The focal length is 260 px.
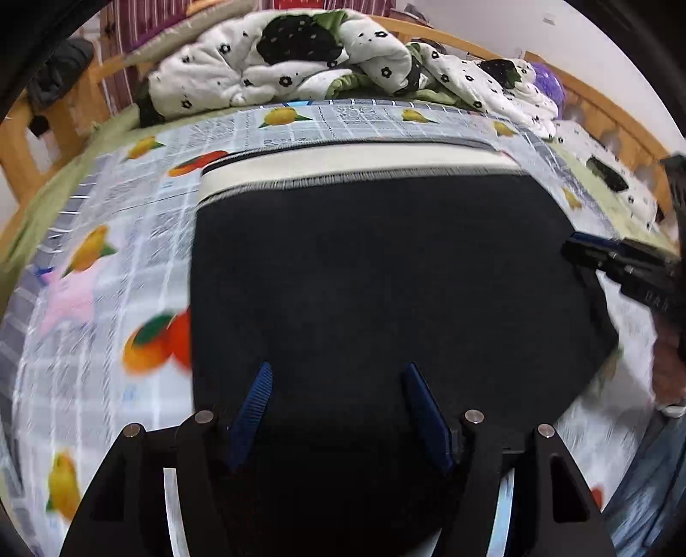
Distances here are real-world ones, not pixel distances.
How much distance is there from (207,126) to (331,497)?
1.629 feet

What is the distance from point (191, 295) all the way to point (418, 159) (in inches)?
7.94

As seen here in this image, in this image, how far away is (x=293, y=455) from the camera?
10.0cm

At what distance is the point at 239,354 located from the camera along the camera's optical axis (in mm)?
126

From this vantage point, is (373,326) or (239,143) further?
(239,143)

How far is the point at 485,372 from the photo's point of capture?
0.395ft

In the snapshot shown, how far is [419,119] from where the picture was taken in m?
0.40

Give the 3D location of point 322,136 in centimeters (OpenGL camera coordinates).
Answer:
(-2.3, 22.6, -32.1)

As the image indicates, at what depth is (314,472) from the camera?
0.10 m

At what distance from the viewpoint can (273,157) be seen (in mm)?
187

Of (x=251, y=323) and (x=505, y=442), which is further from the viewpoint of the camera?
(x=251, y=323)

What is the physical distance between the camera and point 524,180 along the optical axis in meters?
0.20

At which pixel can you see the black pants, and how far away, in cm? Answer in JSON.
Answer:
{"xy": [377, 274], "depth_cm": 14.8}

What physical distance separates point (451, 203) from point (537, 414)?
15.5 cm

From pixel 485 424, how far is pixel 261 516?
9.9 cm

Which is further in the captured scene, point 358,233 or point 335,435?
point 358,233

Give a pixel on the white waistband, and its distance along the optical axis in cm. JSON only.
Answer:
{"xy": [356, 163], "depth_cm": 18.8}

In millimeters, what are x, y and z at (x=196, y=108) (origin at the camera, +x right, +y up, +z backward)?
(-301, 401, -391)

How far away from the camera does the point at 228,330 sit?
5.20 inches
